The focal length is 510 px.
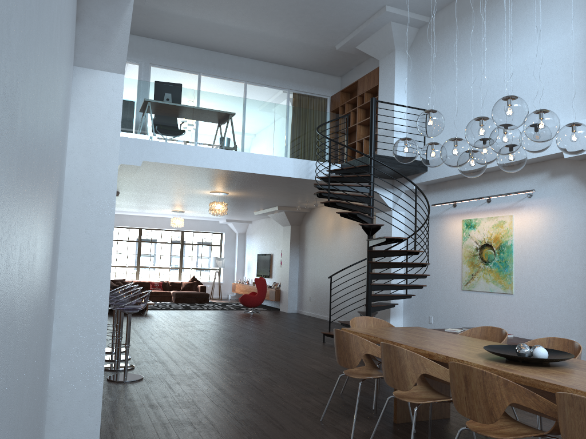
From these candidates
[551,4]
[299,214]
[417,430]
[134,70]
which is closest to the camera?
[417,430]

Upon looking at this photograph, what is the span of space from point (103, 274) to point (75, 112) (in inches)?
39.6

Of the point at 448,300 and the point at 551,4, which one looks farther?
the point at 448,300

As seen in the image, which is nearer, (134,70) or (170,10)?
(170,10)

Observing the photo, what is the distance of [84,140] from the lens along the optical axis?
123 inches

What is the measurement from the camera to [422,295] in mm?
9627

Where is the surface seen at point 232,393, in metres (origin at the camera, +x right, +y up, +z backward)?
(-0.64, -1.84, -5.35)

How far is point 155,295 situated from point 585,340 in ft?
44.0

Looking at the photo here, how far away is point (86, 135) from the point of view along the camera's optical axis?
3.13 metres

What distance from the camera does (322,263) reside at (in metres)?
13.6

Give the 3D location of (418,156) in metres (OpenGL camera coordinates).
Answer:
(2.48, 1.24, -10.02)

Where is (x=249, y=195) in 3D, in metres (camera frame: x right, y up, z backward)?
(-1.03, 0.57, -12.10)

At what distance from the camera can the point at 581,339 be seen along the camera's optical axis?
6.58 m

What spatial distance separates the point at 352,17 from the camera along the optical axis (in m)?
10.1

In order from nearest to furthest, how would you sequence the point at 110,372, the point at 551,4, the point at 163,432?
the point at 163,432, the point at 110,372, the point at 551,4

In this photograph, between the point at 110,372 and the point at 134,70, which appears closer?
the point at 110,372

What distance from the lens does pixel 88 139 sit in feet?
10.3

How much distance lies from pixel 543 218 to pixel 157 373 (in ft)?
18.5

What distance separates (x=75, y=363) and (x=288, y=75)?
35.2 ft

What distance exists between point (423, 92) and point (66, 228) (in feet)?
27.6

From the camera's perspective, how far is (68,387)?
9.81ft

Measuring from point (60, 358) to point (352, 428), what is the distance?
7.55 feet

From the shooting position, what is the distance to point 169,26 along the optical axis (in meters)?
10.8
